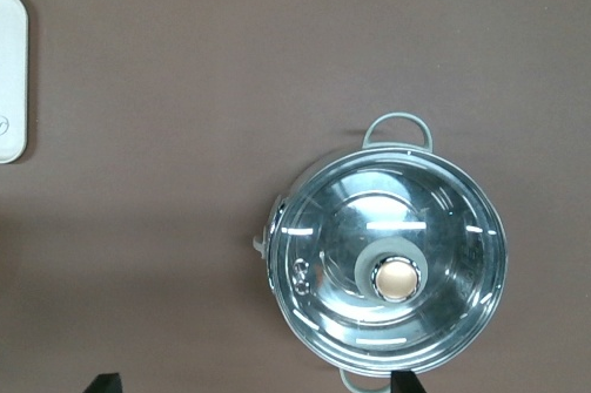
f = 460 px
Before I do anything, I need to know how wide the pot is. In mm, please. A rough figure will do. Just the number.
239
